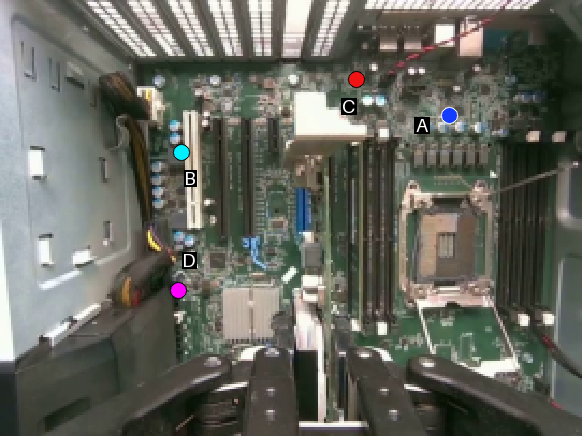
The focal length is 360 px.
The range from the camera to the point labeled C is 10.7 in.
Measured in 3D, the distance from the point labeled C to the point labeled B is 5.7 in.
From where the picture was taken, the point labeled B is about 10.5 in away.
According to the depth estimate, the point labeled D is 11.0 in from the camera.
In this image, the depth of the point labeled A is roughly 11.0 in.
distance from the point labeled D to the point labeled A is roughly 9.9 in
